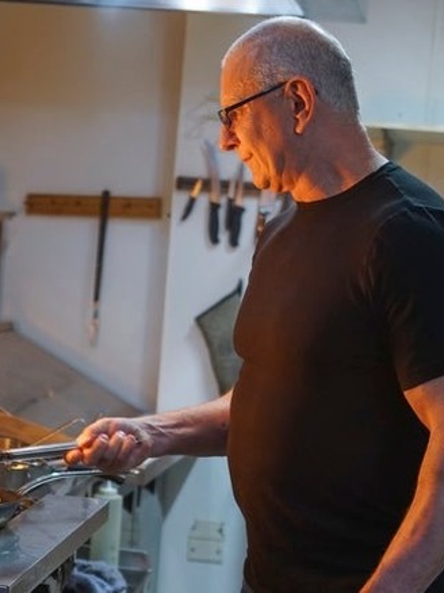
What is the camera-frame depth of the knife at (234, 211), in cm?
419.9
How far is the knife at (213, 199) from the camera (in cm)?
421.5
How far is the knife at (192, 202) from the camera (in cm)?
423.8
